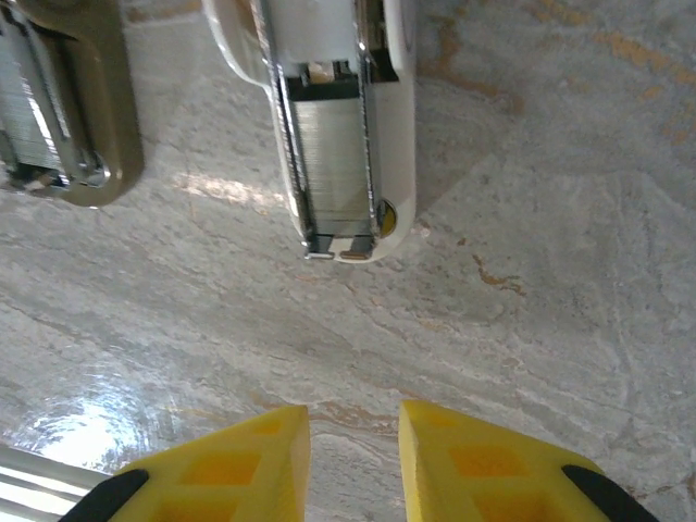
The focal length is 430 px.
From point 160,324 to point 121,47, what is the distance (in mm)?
80

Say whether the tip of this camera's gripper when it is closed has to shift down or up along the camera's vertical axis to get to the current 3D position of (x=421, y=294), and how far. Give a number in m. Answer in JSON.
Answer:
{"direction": "up", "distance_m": 0.027}

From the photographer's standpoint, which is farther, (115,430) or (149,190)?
(115,430)

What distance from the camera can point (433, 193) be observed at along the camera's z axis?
0.092 metres

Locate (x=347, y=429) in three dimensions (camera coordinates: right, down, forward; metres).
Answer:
(-0.001, 0.056, 0.142)

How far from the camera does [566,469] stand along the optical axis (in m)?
0.062

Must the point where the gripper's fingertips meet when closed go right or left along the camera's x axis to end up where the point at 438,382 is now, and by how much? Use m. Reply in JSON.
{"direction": "right", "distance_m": 0.025}

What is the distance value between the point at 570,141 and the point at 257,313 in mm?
89

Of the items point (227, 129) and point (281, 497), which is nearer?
point (281, 497)

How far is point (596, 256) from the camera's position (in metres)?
0.092

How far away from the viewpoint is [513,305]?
0.339 feet

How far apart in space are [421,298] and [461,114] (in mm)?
46

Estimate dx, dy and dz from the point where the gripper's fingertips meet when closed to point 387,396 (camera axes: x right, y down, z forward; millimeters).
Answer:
(11, 6, 36)

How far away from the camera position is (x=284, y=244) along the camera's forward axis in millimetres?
107

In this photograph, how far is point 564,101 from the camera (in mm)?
78

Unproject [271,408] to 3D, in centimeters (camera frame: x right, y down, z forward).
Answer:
(-2.7, 5.0, 14.4)

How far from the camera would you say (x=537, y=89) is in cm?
7.8

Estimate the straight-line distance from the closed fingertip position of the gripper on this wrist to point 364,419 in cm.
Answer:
4.7

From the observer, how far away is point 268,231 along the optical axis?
0.348 ft

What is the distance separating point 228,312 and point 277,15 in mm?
84

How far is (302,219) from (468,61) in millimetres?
42

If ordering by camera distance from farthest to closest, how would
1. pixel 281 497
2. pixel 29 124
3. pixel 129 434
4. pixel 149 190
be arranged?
pixel 129 434
pixel 149 190
pixel 29 124
pixel 281 497

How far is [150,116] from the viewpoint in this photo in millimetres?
96

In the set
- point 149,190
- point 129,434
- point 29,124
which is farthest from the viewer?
point 129,434

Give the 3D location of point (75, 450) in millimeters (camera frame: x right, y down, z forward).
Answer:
(-123, 85, 189)

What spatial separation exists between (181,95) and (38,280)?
85mm

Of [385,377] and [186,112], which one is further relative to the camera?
[385,377]
